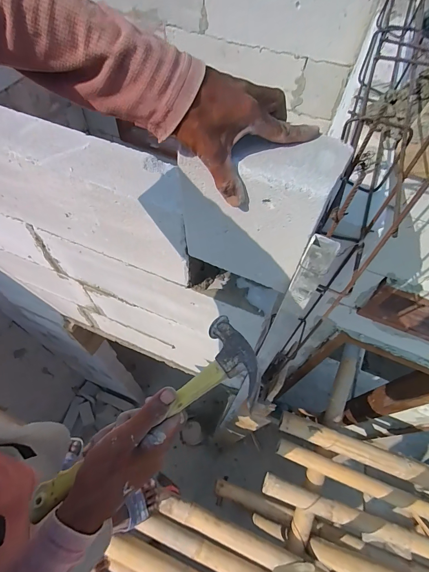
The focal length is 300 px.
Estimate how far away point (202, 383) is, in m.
0.32
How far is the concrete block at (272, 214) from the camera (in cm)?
40.1
